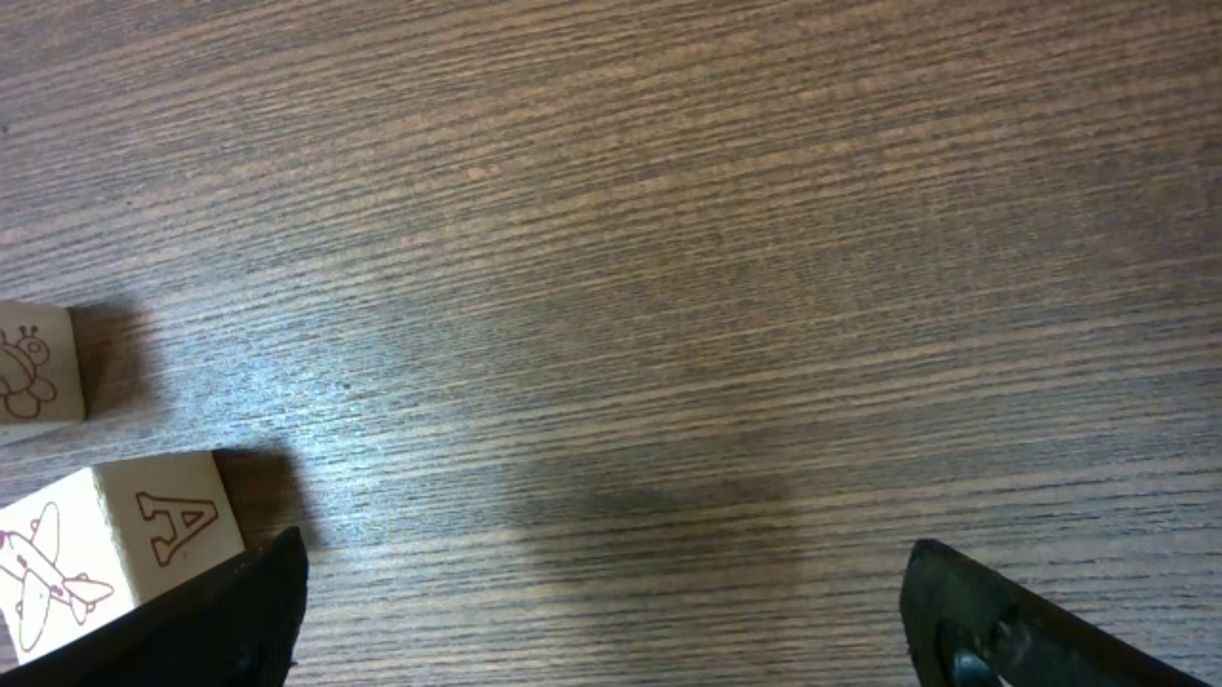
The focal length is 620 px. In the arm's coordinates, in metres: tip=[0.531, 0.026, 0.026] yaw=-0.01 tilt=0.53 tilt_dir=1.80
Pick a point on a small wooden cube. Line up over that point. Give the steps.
Small wooden cube: at (41, 374)
Spot straight below the gripper: (627, 524)
Gap right in the picture ~ -0.137 m
Gap up in the picture ~ 0.031 m
Picture right, in the arm's axes = (cos(yaw), sin(yaw)) = (cos(-0.01), sin(-0.01)) = (1.000, -0.010)
Picture up, in the arm's axes = (-sin(yaw), cos(yaw)) = (0.010, 1.000)
Move = gap right * picture right + gap up * picture up = -0.137 * (1.000, -0.010) + 0.031 * (0.010, 1.000) = (-0.137, 0.032) m
New position = tip + move = (0.531, 0.026) + (-0.137, 0.032) = (0.394, 0.058) m
Length of the move = sqrt((-0.137)**2 + 0.032**2) = 0.141 m
Lined up before the move (within 0.02 m)? 0.141 >= 0.02, so no
